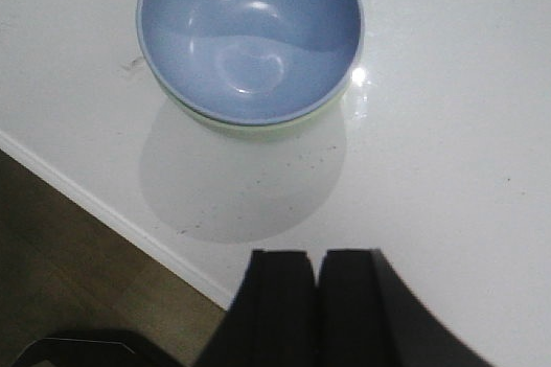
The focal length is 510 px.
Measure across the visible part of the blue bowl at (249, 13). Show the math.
True size ≈ 13.4 cm
Edge pixels: (137, 24), (361, 24)
Size in the image = 361 - 137 = 224 px
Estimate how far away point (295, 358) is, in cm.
8.1
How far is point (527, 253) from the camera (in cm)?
33.2
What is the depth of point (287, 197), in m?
0.34
